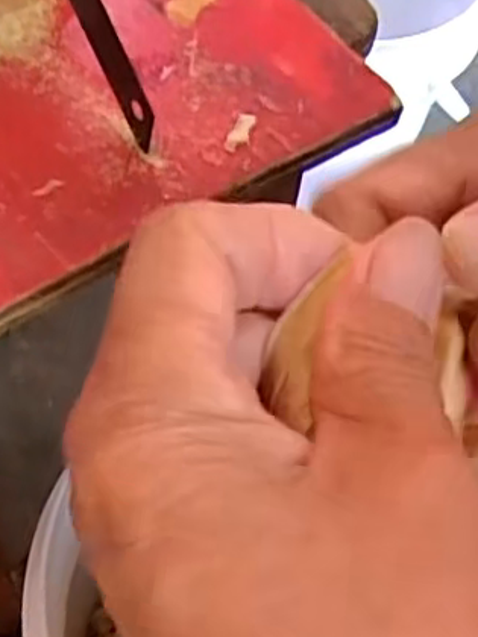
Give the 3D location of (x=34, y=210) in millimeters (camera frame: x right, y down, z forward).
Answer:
(-55, -29, 237)

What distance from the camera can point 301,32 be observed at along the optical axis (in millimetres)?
285

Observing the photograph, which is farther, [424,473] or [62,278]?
[62,278]

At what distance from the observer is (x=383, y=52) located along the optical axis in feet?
2.097

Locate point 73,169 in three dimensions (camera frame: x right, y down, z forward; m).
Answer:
(-0.046, -0.041, 0.246)

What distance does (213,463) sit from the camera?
0.121 metres

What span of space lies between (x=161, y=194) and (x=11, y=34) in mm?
74

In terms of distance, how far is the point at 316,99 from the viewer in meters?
0.271

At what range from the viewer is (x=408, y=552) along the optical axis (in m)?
0.114

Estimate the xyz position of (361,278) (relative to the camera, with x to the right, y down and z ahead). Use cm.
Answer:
(2.2, -0.7, 15.7)

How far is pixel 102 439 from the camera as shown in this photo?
0.126 meters

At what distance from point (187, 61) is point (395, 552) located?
19.7 centimetres

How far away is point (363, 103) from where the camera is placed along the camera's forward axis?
274 mm

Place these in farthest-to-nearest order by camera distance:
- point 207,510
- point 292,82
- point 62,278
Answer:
point 292,82
point 62,278
point 207,510

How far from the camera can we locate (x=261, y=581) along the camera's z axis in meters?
0.111

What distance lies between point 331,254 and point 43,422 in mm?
550

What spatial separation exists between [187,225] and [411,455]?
0.182 feet

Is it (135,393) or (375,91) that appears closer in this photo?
(135,393)

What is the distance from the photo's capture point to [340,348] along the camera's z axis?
0.480ft

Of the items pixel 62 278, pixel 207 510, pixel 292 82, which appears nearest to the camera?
pixel 207 510

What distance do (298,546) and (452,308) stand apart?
0.078m

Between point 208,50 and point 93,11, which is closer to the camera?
point 93,11

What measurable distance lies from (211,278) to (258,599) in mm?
58
